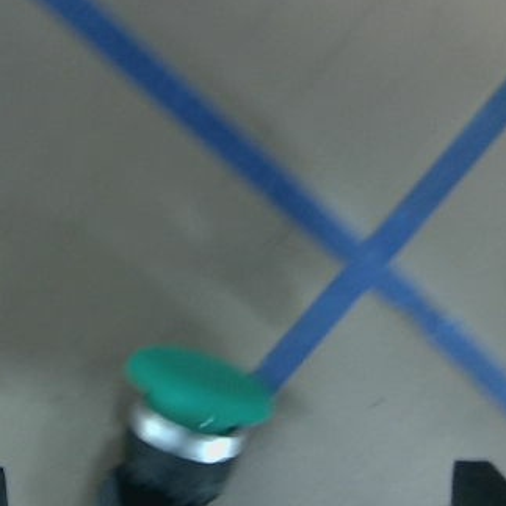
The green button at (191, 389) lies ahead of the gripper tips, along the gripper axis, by 0.7 inches.
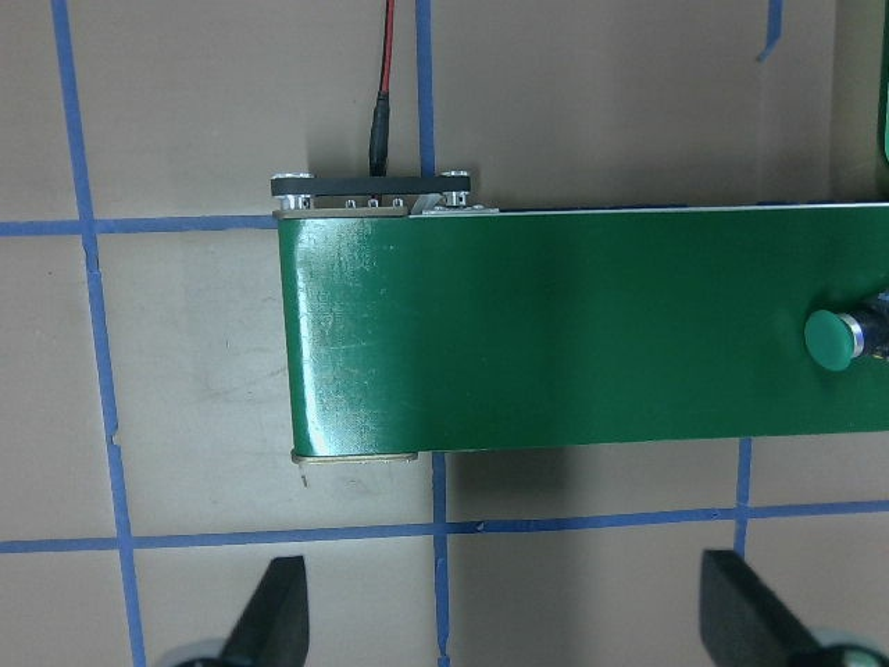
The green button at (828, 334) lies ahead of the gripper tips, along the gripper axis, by 9.8 inches.
